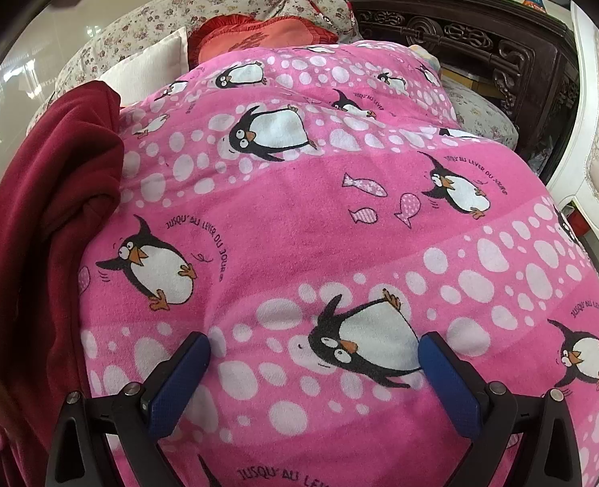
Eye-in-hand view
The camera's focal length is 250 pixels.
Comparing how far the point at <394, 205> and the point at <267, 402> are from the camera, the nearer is the point at <267, 402>.
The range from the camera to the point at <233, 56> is 23 cm.
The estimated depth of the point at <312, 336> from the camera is 10 cm.
